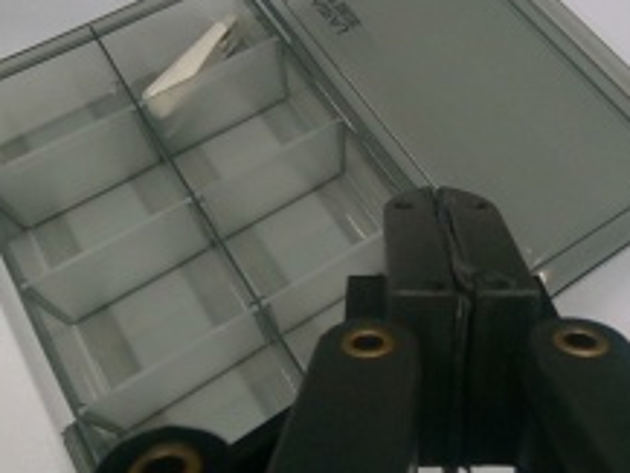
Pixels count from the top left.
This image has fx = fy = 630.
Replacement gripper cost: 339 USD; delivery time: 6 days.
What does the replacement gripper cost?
339 USD

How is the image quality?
Dim and slightly blurry

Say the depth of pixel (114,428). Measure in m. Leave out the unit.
0.229

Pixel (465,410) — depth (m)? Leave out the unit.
0.079

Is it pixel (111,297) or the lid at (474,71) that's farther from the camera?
lid at (474,71)

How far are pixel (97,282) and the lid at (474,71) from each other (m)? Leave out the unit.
0.193

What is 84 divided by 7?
12

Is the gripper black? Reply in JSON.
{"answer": "yes"}

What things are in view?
A clear plastic box with compartments and an open lid, a small pale object inside it, and a black gripper.

